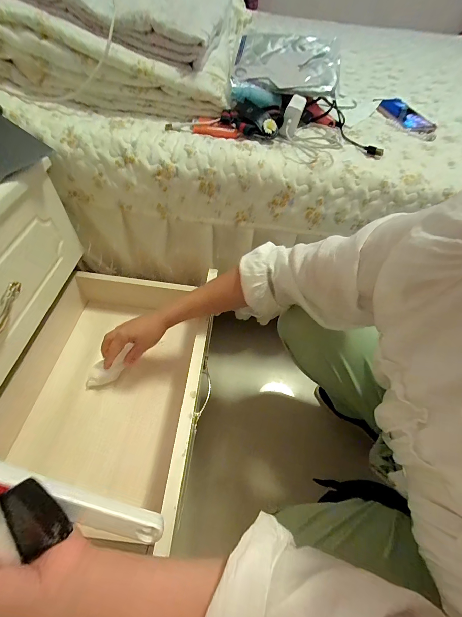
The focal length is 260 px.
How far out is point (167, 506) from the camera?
0.966ft

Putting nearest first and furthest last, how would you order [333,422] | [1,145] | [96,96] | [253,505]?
[1,145] < [96,96] < [253,505] < [333,422]

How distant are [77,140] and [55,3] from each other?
19.9 cm

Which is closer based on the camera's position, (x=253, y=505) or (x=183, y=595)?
(x=183, y=595)

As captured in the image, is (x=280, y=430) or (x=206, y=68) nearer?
(x=206, y=68)

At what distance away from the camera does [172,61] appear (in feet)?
1.43

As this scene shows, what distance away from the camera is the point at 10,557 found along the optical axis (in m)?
0.23

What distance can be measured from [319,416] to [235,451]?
229 millimetres

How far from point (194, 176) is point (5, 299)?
0.34 metres

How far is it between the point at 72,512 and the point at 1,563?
0.06m

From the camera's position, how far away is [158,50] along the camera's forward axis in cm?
42.9

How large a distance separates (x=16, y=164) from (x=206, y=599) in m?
0.55

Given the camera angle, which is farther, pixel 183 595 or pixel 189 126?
pixel 189 126

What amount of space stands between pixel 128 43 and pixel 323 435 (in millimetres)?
862

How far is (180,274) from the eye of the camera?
57.0 centimetres

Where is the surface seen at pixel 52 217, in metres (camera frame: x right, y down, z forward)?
(-0.288, -0.146, 0.412)

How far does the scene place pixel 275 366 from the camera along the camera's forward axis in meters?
0.70

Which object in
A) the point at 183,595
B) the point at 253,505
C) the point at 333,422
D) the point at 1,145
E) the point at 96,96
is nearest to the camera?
the point at 183,595

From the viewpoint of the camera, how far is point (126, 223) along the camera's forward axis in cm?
48.9

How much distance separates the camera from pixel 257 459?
0.61 metres

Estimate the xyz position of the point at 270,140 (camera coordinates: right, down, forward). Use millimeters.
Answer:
(69, -298, 467)

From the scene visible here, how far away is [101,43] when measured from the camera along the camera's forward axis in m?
0.41

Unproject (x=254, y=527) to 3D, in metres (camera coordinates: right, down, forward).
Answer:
(0.023, 0.214, 0.244)
